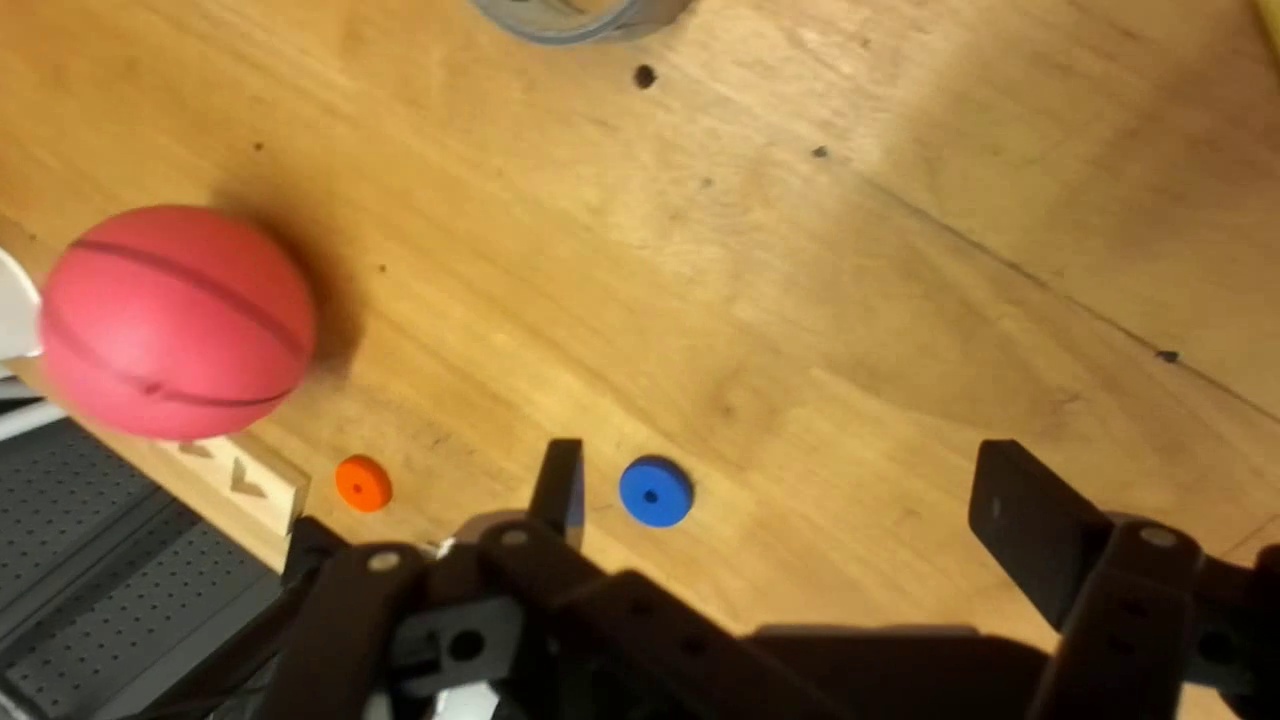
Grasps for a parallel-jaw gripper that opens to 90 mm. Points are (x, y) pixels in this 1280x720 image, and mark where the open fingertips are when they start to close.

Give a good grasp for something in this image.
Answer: [[610, 455], [706, 523]]

